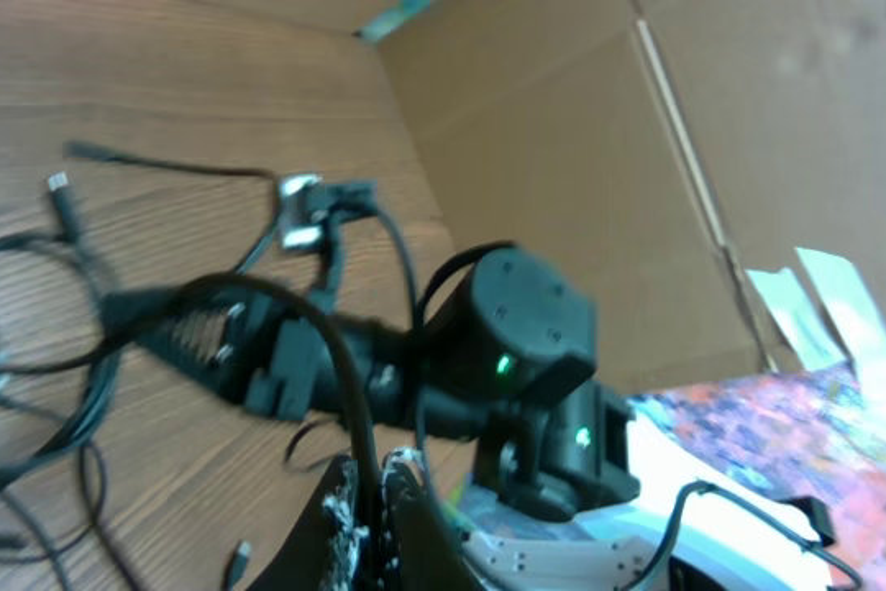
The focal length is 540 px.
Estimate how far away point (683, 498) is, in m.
0.31
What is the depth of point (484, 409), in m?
0.27
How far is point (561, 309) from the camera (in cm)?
23.7
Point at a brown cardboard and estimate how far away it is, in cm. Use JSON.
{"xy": [532, 107], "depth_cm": 94.8}
